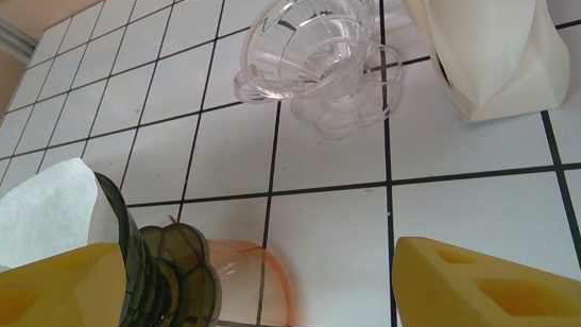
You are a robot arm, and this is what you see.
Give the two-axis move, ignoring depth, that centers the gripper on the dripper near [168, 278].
left: 1.9 in, down: 5.0 in
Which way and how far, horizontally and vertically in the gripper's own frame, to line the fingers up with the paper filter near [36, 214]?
left: 4.5 in, down: 3.0 in
